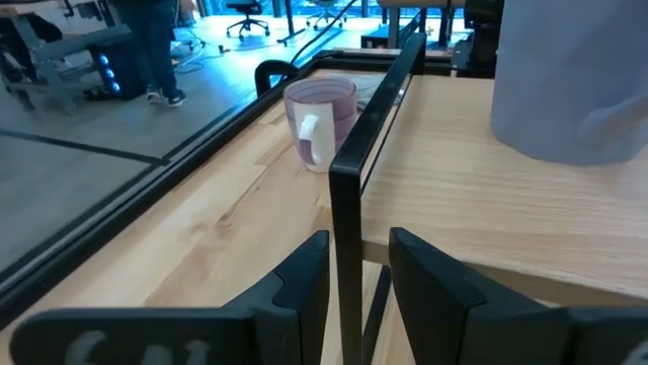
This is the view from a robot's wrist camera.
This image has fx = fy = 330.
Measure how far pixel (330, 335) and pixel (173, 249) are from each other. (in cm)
Approx. 18.7 cm
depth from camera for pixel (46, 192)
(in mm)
Approx. 1882 mm
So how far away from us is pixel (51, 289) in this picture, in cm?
Approx. 30.2 cm
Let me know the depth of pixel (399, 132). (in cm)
Approx. 19.9 cm
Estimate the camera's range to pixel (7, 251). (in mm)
Approx. 1520 mm
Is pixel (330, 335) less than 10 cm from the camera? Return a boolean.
False
